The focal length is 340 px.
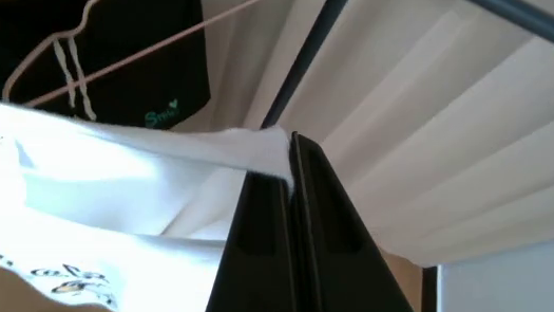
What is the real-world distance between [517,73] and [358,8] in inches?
11.86

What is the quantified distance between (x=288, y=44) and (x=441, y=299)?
4.126ft

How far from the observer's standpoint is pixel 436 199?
3.480 feet

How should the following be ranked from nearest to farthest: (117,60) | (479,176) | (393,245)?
(117,60) → (479,176) → (393,245)

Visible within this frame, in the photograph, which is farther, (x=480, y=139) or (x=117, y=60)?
(x=480, y=139)

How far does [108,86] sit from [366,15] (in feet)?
1.57

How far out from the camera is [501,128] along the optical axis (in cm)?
74.4

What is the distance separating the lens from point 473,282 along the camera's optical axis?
4.263 ft

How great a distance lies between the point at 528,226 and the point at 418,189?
1.101 feet

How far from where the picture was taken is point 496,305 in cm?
117.5

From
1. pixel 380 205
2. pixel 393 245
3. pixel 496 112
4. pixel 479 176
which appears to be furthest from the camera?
pixel 393 245

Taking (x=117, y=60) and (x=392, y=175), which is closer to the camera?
(x=117, y=60)

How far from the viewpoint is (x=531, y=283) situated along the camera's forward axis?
3.551 feet

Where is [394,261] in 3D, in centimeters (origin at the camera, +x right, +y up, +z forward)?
(52.1, -47.2, 155.8)

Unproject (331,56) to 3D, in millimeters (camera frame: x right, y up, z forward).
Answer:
(115, 210, 742)

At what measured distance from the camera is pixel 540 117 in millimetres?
693

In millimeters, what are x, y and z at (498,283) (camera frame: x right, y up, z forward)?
(750, -434, 1193)

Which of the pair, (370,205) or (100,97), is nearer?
(100,97)

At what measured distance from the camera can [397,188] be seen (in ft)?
3.54

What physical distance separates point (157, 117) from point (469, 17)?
24.49 inches

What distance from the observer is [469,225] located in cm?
114.2

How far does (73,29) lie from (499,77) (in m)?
0.71

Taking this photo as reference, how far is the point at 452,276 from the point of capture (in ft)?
4.63
